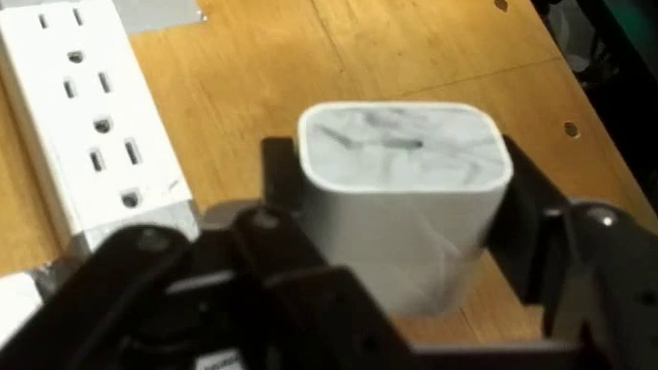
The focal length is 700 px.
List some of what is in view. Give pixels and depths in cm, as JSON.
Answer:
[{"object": "adapter", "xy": [43, 95], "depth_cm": 23.4}]

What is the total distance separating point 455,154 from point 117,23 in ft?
0.535

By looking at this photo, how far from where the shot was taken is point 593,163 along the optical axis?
0.380 metres

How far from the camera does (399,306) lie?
16.2 centimetres

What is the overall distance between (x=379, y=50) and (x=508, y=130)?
79 mm

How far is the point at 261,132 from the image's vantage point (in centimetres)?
30.0

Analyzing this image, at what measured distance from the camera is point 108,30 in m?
0.255

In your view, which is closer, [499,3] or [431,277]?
[431,277]

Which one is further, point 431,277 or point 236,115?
point 236,115

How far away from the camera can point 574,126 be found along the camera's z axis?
387mm

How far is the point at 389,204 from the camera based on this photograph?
14.1 cm

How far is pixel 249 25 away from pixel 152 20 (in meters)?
0.046

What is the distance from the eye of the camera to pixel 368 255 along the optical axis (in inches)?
5.91

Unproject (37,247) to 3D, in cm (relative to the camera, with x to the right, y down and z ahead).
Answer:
(-10.2, 2.2, 24.0)

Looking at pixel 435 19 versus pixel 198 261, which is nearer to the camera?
pixel 198 261

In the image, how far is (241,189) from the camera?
0.284m

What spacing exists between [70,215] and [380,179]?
0.125 m

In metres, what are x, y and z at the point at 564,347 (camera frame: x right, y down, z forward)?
(0.032, 0.022, 0.098)
